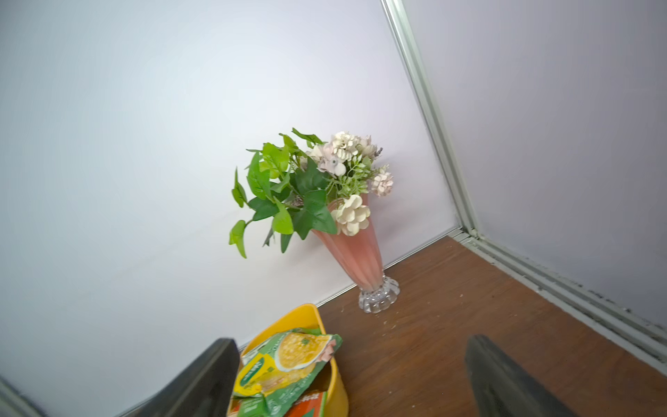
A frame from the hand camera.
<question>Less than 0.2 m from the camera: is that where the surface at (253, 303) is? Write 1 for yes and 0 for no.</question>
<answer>0</answer>
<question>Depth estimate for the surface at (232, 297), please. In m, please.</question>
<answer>0.592 m.</answer>
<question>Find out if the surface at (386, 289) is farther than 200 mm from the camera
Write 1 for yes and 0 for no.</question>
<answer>1</answer>
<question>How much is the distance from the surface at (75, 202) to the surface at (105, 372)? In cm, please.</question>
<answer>40.4 cm.</answer>
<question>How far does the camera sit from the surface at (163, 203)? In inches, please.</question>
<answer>20.4 in.</answer>
